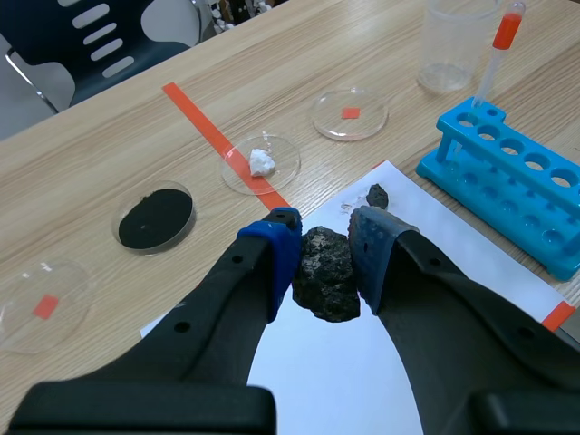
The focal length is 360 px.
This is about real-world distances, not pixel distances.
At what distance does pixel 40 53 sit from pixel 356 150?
3.102ft

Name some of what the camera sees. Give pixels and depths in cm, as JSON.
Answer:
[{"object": "mineral", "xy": [326, 276], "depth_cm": 13.5}]

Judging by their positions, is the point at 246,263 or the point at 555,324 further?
the point at 555,324

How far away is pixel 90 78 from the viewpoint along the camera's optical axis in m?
1.05

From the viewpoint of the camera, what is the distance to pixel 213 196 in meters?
0.39

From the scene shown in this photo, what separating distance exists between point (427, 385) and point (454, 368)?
0.63 inches

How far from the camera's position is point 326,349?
28.8 cm

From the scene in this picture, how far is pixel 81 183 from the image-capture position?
1.406 ft

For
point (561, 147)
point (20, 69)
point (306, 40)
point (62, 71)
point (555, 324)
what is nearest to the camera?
point (555, 324)

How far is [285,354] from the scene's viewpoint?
28.9 centimetres

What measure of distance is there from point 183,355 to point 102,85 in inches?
48.16

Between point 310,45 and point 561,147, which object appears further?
point 310,45

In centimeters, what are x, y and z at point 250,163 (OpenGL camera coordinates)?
(-4.7, 6.7, -39.4)

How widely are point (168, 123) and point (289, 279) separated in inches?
15.99

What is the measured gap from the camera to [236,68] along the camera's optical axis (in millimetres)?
523

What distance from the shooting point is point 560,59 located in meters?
0.45

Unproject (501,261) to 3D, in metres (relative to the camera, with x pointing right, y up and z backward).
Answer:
(0.183, -0.033, -0.310)

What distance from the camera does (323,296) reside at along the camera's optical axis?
0.437ft
